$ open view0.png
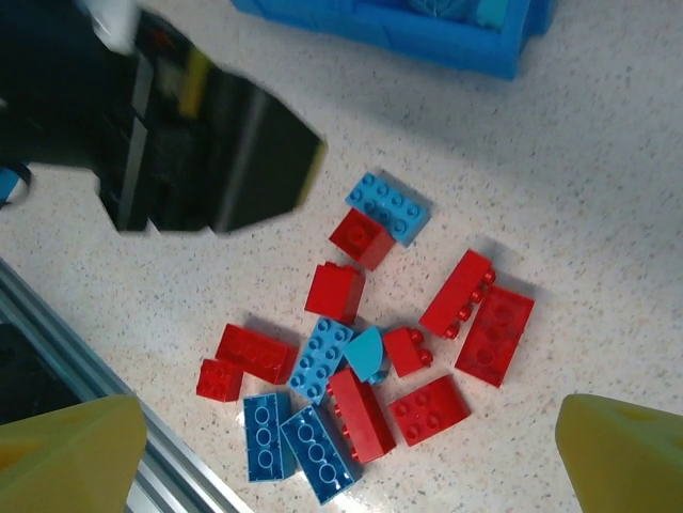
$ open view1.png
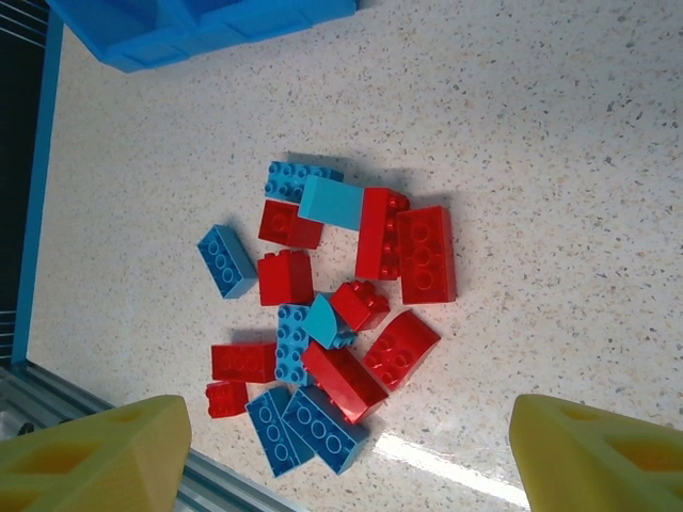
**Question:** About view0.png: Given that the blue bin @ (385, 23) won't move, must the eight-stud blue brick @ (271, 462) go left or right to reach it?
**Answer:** right

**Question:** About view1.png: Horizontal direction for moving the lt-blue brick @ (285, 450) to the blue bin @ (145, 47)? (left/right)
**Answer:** left

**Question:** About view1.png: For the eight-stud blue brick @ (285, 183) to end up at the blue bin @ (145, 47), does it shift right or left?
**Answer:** left

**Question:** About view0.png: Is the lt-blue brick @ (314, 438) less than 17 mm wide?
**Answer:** Nope

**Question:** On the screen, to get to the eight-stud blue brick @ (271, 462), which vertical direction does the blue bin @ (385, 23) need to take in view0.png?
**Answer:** down

